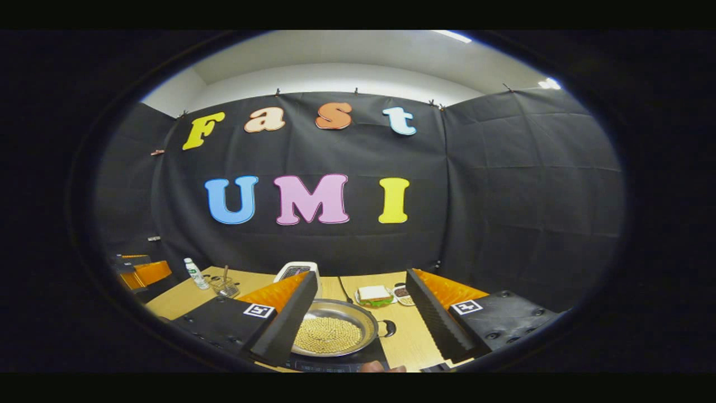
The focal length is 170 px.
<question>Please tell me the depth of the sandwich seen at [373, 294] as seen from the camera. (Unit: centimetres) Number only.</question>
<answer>51.0</answer>
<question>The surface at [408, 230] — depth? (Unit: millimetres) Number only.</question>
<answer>827</answer>
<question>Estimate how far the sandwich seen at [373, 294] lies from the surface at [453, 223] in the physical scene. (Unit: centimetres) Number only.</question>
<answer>61.7</answer>
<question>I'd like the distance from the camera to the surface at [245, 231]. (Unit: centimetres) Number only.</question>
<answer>69.8</answer>
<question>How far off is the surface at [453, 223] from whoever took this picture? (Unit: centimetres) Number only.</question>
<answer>81.8</answer>
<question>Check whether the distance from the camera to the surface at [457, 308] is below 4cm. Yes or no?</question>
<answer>No</answer>
